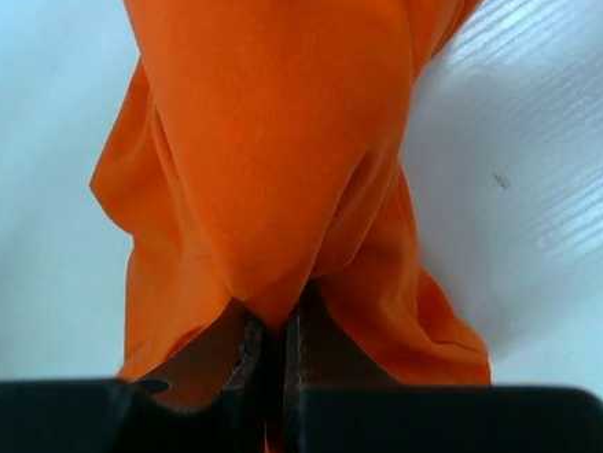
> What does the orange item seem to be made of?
Soft fabric
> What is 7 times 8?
7 times 8 is 56.
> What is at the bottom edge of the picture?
It is the dark jaws of a gripper.
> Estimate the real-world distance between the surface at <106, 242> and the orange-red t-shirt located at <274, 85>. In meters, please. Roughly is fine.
0.17
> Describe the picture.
A dark gripper is pinching a bunched-up piece of orange cloth above a pale, shiny surface.
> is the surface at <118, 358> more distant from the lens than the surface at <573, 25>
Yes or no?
yes
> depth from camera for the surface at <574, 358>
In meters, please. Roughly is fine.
0.21
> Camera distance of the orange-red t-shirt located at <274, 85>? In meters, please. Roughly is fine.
0.11
